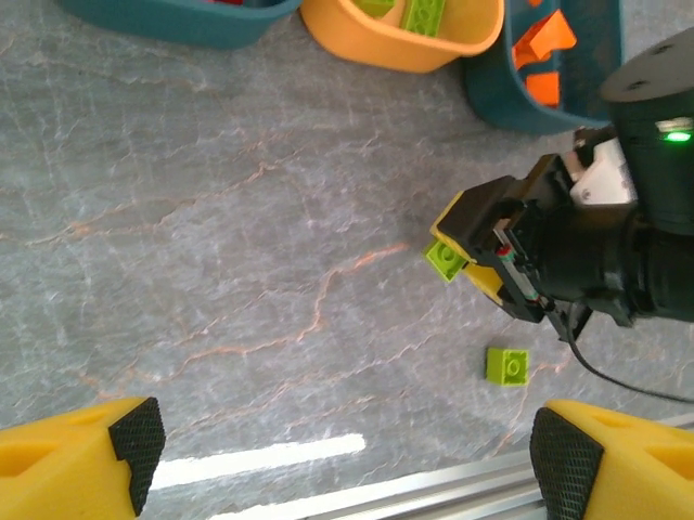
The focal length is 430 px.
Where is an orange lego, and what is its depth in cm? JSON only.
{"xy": [550, 35], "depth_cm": 41.3}
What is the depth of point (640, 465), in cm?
6.3
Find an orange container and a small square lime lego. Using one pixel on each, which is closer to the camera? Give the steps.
Orange container: at (355, 37), depth ≈ 29.8 cm
Small square lime lego: at (506, 365), depth ≈ 38.3 cm
Comparison: 29.8 < 38.3
Closer: orange container
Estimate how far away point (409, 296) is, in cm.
36.0
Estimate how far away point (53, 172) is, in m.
0.248
